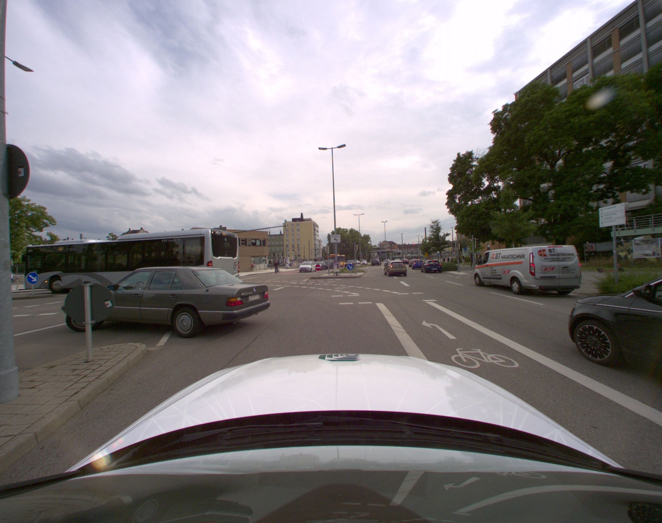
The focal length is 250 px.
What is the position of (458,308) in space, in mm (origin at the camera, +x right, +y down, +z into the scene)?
(3741, 1456, 7524)

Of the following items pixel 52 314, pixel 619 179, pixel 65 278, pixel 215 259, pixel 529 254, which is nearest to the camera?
pixel 52 314

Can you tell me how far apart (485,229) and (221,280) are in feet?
112

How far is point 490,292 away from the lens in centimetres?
1081

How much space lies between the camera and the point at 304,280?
67.2 feet

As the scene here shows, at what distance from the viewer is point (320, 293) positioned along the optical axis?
11.7m

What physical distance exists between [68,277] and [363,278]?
18.6 metres

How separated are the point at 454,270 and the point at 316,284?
1991 cm

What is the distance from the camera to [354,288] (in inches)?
535

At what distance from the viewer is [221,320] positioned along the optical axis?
16.0 feet

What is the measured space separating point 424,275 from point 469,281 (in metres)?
6.66

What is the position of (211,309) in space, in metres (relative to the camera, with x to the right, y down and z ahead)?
(-2.39, 0.94, 4.76)

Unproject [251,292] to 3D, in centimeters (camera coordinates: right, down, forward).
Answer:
(-178, 67, 523)

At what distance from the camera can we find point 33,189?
2.78 m

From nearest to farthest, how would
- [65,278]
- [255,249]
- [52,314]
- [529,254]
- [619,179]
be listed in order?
1. [52,314]
2. [529,254]
3. [65,278]
4. [619,179]
5. [255,249]

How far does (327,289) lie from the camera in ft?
43.1

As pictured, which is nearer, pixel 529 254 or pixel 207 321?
pixel 207 321

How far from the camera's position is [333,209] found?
2326 cm

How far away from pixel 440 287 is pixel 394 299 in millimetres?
5051

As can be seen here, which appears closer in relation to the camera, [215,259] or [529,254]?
[529,254]

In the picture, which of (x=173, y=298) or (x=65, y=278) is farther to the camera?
(x=65, y=278)

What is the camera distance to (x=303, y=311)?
7.55 metres

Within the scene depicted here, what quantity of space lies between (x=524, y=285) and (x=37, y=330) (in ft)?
49.2
